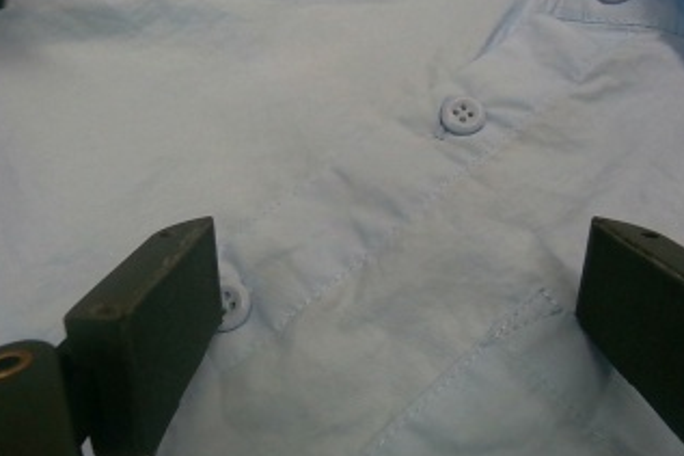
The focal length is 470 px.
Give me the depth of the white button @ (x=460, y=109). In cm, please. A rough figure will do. 13 cm
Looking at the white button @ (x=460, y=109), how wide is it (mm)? 12 mm
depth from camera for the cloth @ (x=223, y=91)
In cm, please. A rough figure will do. 14 cm
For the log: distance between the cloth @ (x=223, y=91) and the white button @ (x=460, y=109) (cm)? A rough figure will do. 7 cm
